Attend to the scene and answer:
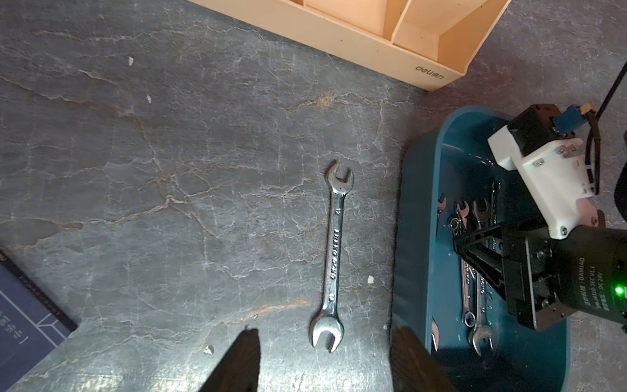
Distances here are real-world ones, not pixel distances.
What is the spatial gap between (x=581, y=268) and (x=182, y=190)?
0.28 m

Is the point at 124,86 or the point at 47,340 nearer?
the point at 47,340

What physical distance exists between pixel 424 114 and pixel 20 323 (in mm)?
355

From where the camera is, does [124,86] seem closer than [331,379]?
Yes

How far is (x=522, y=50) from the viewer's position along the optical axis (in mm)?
367

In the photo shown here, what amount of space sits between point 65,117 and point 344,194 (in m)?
0.21

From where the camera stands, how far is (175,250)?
0.738 ft

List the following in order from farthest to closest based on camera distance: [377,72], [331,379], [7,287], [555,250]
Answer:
[377,72] → [331,379] → [555,250] → [7,287]

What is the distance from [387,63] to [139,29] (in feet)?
0.68

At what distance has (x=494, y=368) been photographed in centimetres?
30.2

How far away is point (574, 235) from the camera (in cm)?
20.2

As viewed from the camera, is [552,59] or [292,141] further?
[552,59]

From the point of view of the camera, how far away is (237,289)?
0.24 m

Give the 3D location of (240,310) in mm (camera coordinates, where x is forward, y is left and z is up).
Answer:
(238, 56, -83)

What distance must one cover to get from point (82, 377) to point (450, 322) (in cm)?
30.5

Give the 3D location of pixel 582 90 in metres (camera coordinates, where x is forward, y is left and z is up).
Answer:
(0.405, -0.396, 0.146)

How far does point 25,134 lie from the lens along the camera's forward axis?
0.652 ft

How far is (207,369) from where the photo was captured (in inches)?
9.01

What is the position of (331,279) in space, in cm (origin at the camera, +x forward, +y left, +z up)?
(25.9, -1.6, -6.7)

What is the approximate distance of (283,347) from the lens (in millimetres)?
247

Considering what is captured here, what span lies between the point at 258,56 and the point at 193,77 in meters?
0.06

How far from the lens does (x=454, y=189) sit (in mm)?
311

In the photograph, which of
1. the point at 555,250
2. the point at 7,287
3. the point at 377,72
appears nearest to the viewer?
the point at 7,287
